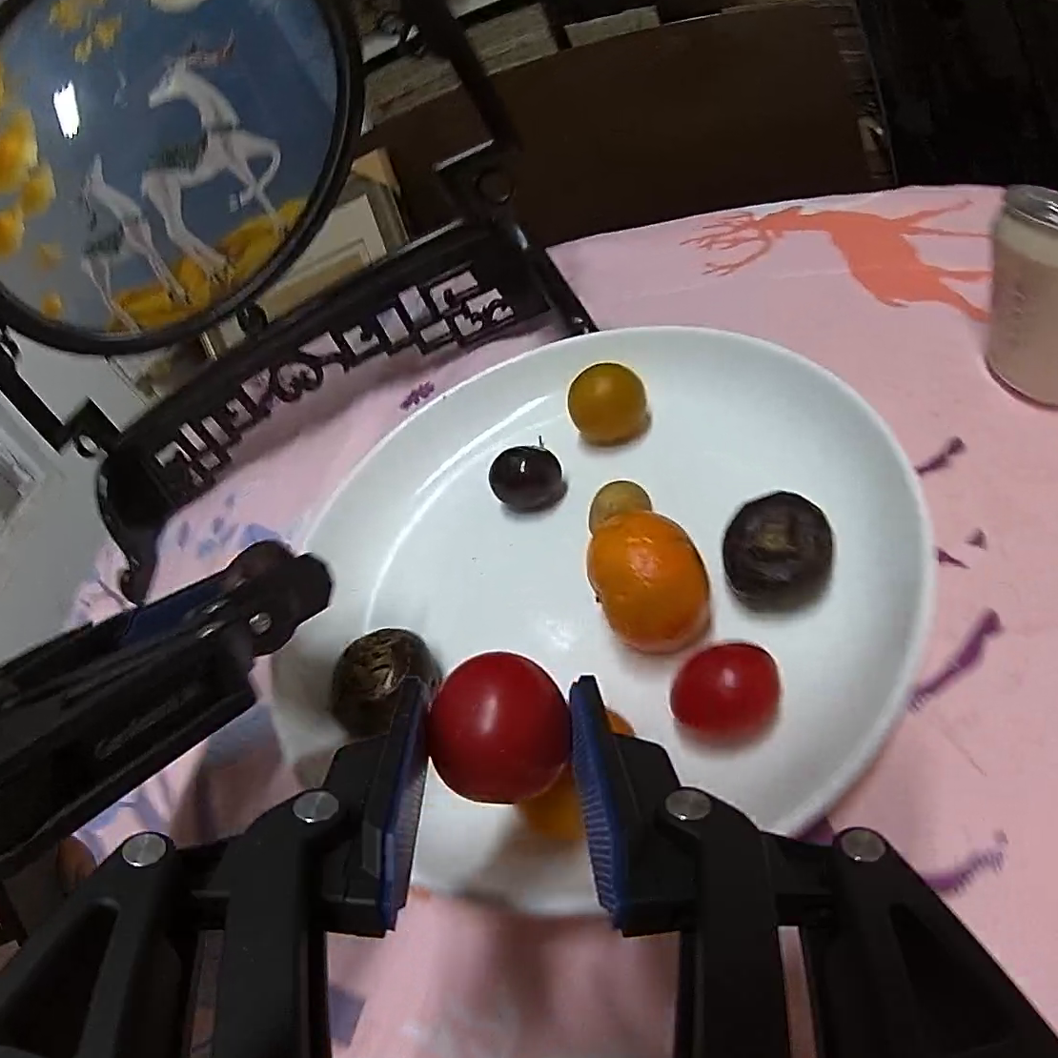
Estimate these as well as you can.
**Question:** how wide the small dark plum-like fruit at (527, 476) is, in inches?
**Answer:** 1.2

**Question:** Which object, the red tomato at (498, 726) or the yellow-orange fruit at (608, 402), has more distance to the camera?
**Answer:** yellow-orange fruit

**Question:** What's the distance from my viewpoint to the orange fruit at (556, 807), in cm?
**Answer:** 15.1

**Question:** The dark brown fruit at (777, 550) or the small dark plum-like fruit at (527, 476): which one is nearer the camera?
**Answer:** dark brown fruit

